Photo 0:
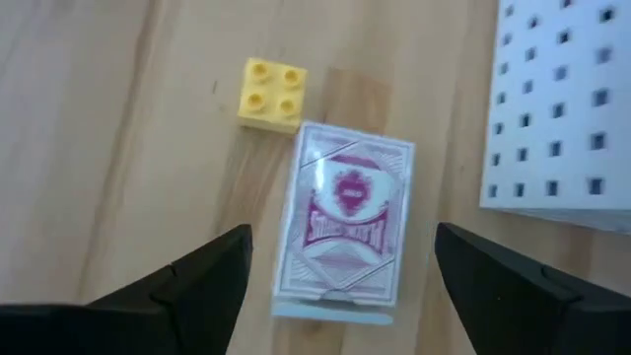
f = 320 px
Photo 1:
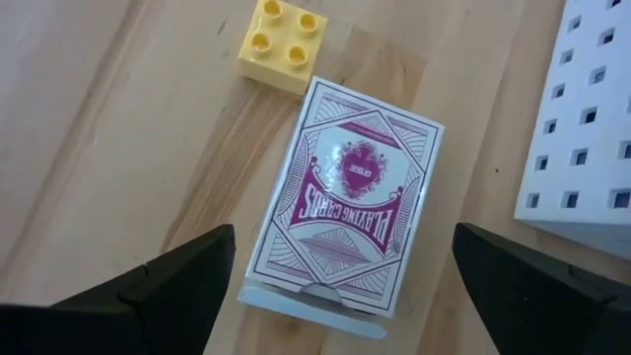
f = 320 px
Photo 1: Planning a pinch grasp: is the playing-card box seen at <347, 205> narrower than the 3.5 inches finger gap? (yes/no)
Yes.
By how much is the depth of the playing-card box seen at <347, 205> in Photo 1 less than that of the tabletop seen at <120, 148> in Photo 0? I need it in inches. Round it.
1 inch.
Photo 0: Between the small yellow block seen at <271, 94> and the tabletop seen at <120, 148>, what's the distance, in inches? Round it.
Approx. 3 inches.
